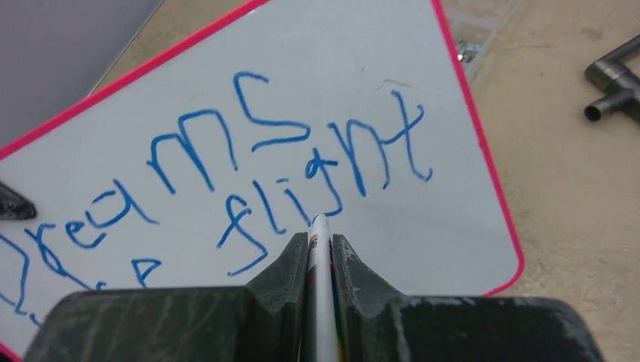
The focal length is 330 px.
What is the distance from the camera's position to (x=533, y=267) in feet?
1.011

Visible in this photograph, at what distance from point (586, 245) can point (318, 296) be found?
32.3cm

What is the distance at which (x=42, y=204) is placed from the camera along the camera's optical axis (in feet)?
0.736

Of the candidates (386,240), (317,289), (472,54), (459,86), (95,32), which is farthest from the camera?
(95,32)

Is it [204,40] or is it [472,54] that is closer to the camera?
[204,40]

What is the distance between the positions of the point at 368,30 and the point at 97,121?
18.3cm

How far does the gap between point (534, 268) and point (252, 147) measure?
282mm

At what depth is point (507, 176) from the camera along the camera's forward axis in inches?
13.54

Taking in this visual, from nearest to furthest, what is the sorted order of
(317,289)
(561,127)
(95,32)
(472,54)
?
(317,289) → (561,127) → (472,54) → (95,32)

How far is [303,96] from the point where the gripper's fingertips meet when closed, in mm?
109

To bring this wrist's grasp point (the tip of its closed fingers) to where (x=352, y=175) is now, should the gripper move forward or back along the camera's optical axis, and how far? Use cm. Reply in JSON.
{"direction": "forward", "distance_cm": 8.9}

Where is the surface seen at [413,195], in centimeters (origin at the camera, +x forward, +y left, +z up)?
(24.7, -6.5, -0.8)

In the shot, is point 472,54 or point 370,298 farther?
point 472,54

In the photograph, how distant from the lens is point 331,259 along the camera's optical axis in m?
0.120

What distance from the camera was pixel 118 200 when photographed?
22.8 cm

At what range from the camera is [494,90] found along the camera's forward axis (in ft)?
1.247

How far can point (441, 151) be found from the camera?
0.237 metres

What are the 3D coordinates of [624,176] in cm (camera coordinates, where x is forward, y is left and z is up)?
(31.5, -29.0, 0.9)

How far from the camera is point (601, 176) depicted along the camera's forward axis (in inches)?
12.60

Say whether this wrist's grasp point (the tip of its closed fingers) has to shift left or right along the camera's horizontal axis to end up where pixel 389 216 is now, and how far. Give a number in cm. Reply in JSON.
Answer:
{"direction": "right", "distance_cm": 5.0}

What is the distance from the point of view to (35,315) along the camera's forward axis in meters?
0.256

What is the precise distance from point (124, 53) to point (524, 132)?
2.212 ft

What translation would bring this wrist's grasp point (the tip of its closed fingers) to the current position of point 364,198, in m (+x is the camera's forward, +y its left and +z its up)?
(0.097, -0.030, 0.016)

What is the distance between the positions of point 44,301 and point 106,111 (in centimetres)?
16.4

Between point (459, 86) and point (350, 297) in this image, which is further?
point (459, 86)

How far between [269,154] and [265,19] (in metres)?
0.085

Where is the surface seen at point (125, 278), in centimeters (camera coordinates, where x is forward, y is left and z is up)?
(25.1, 15.5, -7.2)
